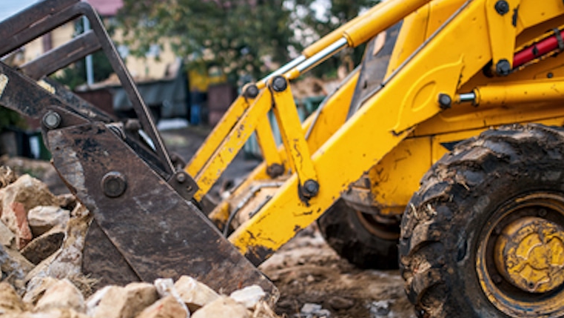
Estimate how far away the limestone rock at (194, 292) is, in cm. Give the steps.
Opposite edges: (182, 275), (203, 306)
Actual size: about 15.6 cm
Size in pixels = sqrt((203 - 182)^2 + (306 - 275)^2) = 37 px
Focal length: about 600 px
Distance = focal length * actual size / size in pixels = 600 * 15.6 / 37 = 253.0 cm
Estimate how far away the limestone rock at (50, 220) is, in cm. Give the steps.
Opposite edges: (27, 217), (70, 217)
Actual size: about 27.3 cm
Size in pixels = 70 - 27 = 43 px
Distance = focal length * actual size / size in pixels = 600 * 27.3 / 43 = 380.9 cm
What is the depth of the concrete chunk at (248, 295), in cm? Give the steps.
Opposite edges: (229, 296), (267, 293)
Actual size: about 16.3 cm
Size in pixels = sqrt((267 - 229)^2 + (296 - 293)^2) = 38 px
Distance = focal length * actual size / size in pixels = 600 * 16.3 / 38 = 257.4 cm
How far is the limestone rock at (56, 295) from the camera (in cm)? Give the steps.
Opposite edges: (34, 306), (85, 308)
Actual size: about 20.1 cm
Size in pixels = sqrt((85 - 34)^2 + (308 - 306)^2) = 51 px
Distance = focal length * actual size / size in pixels = 600 * 20.1 / 51 = 236.5 cm
